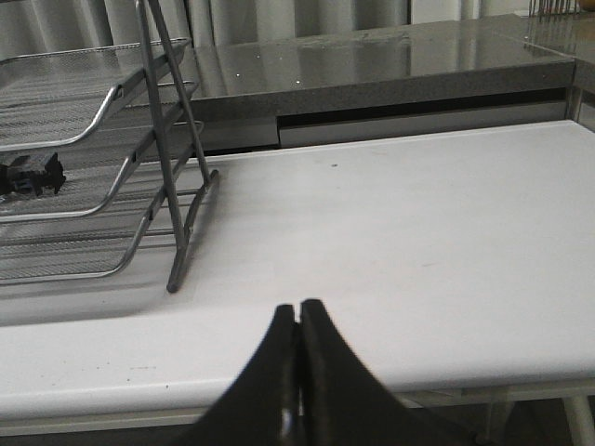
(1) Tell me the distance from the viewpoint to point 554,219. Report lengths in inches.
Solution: Approximately 18.6 in
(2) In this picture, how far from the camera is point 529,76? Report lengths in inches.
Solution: Approximately 26.0 in
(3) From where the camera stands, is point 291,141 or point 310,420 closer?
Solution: Point 310,420
